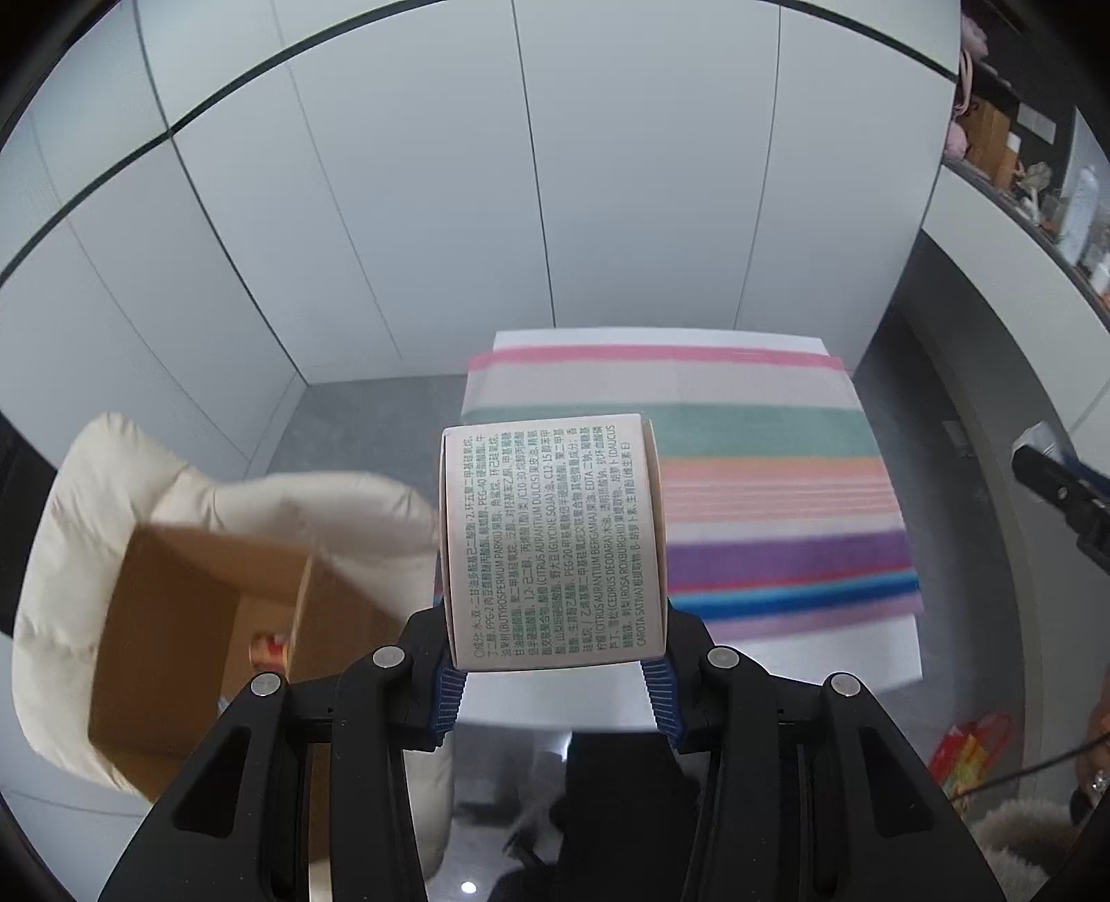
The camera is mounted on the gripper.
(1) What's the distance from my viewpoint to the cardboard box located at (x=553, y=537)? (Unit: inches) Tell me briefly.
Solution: The depth of the cardboard box located at (x=553, y=537) is 3.3 in.
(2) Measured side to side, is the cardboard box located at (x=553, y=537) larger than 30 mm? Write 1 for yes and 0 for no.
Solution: 1
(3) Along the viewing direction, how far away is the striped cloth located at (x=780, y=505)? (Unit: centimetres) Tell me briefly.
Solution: From the viewpoint of this photo, the striped cloth located at (x=780, y=505) is 44.6 cm away.
